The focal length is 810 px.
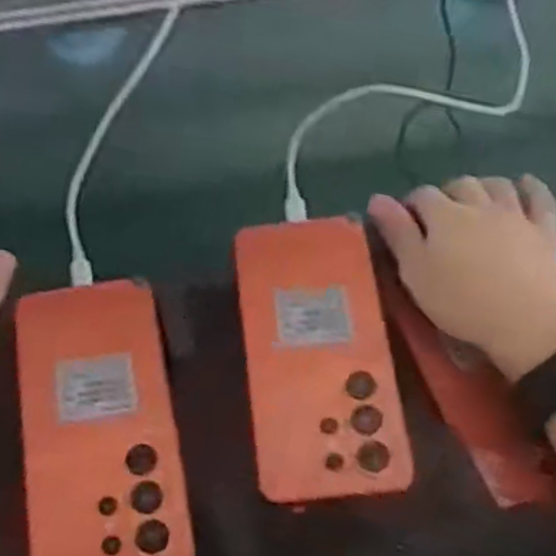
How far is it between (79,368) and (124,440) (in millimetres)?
49

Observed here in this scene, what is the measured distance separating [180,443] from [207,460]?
0.055 feet

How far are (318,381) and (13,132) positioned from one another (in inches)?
60.68

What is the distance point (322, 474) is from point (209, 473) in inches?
2.24

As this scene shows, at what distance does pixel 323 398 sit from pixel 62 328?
0.15 metres

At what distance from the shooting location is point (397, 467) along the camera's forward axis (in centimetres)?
39.9

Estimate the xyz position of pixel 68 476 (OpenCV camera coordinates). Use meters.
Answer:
(-0.104, 0.098, 0.389)

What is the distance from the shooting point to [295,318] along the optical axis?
448 millimetres

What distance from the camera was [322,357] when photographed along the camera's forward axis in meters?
0.44

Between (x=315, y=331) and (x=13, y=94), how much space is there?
4.900 ft

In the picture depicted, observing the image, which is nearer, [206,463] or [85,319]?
[206,463]

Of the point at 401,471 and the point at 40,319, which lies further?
the point at 40,319

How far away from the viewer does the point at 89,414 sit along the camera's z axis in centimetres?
41.0

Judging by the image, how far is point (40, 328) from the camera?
43.6 centimetres

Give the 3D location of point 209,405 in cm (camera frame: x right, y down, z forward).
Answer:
(-3.6, 6.7, 41.9)

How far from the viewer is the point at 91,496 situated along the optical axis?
38.3 cm

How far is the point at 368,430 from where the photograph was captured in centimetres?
41.0

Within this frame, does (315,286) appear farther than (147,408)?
Yes

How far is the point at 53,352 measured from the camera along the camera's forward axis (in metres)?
0.43

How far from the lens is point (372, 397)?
42.0 centimetres

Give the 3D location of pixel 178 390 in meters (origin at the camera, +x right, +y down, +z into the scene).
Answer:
(-0.053, 0.060, 0.423)
